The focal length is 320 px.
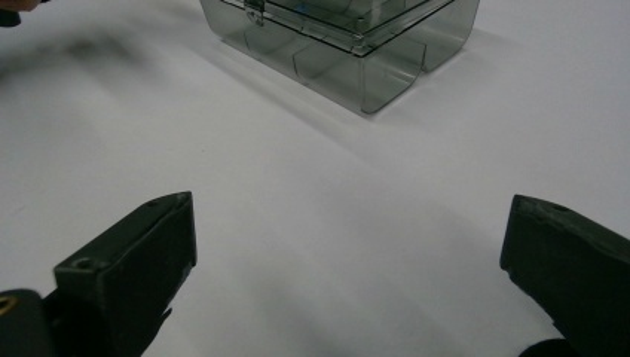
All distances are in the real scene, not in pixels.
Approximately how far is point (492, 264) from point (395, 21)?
0.132m

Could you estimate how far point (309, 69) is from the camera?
21.4 centimetres

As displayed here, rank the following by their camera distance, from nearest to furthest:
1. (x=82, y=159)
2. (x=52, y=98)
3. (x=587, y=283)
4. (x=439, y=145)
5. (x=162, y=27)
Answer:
(x=587, y=283) → (x=439, y=145) → (x=82, y=159) → (x=52, y=98) → (x=162, y=27)

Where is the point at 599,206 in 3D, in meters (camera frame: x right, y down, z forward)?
(0.130, 0.013, 0.146)

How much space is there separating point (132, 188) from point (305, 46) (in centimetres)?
13.4

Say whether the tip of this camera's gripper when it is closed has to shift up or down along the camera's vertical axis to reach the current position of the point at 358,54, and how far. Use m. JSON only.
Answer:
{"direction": "up", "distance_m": 0.073}

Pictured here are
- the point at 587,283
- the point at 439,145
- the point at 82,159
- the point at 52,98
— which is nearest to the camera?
the point at 587,283

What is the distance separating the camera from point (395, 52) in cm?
18.8

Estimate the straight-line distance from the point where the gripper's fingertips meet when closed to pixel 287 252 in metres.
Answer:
0.052

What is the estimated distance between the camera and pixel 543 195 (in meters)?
0.153

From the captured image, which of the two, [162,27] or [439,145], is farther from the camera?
[162,27]

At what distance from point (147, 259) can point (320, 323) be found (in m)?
0.083

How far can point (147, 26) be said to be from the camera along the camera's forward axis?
344 mm

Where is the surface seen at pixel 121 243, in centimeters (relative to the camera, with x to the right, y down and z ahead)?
(-3.8, 1.3, 6.3)

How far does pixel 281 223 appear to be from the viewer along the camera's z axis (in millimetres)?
161

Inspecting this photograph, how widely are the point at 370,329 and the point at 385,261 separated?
30mm

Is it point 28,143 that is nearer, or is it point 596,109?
point 596,109

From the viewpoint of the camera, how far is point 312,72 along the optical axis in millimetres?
214

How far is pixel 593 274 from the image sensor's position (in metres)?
0.061

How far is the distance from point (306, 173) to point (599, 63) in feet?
0.684

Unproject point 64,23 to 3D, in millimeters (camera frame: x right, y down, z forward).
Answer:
(-298, -185, 382)

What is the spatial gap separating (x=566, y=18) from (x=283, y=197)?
0.268 m

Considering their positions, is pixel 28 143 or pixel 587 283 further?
pixel 28 143

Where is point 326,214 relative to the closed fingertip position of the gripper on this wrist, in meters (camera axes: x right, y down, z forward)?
(-0.003, 0.012, 0.049)

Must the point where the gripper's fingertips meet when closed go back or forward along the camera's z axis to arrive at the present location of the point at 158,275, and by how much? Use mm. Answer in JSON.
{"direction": "back", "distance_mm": 42}

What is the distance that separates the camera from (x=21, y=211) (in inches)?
7.38

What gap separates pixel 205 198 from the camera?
17.7 cm
